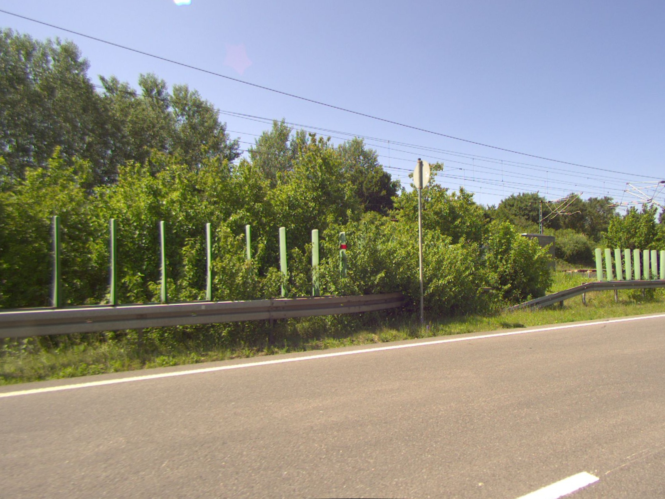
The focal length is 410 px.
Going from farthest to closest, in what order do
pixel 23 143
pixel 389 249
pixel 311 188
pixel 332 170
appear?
pixel 23 143 → pixel 332 170 → pixel 311 188 → pixel 389 249

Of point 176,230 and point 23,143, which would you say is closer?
point 176,230

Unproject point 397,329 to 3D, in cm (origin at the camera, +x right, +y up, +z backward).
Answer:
(123, -145, -761)

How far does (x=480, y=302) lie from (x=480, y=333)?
4.49 m

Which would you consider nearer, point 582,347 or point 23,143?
point 582,347

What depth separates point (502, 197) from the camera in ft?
209

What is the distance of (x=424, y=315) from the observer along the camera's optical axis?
342 inches

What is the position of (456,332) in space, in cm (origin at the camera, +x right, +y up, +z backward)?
(231, -149, -748)

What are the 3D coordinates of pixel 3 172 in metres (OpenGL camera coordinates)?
(-6.24, 1.41, -8.26)

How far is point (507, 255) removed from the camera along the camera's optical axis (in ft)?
42.4

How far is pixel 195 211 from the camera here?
9.09 m

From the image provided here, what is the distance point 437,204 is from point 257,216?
255 inches

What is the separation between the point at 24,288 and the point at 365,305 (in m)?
6.19

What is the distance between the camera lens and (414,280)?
28.0 feet

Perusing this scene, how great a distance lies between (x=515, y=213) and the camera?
2313 inches

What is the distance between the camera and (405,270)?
853 cm

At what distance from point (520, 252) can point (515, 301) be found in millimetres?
2296

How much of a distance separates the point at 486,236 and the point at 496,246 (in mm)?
2702

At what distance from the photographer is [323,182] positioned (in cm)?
1087

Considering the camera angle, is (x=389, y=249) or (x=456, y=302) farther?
(x=456, y=302)

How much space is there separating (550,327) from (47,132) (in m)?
36.9

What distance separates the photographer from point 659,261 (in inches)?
668

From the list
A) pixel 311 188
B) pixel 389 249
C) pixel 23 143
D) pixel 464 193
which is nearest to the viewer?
pixel 389 249
